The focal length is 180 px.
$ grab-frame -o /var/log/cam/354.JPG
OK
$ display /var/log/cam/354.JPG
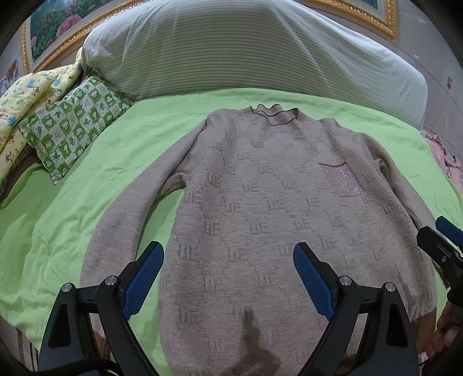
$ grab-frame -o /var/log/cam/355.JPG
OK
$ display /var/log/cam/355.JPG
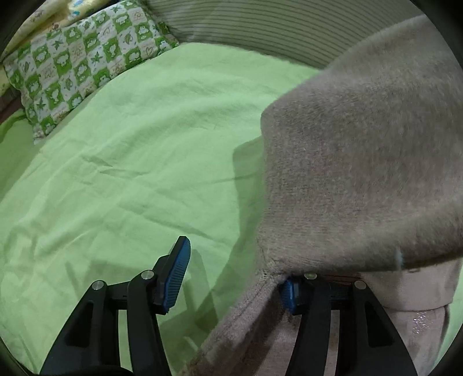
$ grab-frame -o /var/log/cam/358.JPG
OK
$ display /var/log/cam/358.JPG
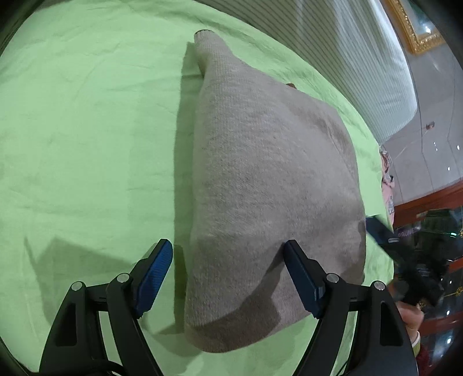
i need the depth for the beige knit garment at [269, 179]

0.115m

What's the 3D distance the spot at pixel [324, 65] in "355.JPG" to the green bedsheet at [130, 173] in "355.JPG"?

0.351m

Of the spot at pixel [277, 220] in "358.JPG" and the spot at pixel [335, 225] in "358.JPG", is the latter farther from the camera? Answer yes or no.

yes

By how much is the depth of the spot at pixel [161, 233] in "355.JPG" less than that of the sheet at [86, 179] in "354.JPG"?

0.149m

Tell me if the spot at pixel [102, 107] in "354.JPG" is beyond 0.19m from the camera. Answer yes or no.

yes

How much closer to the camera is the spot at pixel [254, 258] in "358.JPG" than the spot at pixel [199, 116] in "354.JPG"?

0.290m

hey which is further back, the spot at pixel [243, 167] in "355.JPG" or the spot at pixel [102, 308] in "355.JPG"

the spot at pixel [243, 167] in "355.JPG"

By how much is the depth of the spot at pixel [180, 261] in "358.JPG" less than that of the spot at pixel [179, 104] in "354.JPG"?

0.314m

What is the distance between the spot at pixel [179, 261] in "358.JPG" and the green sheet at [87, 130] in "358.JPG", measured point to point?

0.118m

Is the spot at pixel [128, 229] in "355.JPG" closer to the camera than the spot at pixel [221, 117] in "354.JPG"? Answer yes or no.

yes

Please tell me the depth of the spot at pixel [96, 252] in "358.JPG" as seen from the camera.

0.082m

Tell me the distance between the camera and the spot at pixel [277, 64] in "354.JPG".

0.360m

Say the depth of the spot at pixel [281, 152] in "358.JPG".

0.127m

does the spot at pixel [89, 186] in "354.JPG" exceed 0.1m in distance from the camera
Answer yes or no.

yes

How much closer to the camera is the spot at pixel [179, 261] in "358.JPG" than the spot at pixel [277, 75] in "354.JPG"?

0.276m

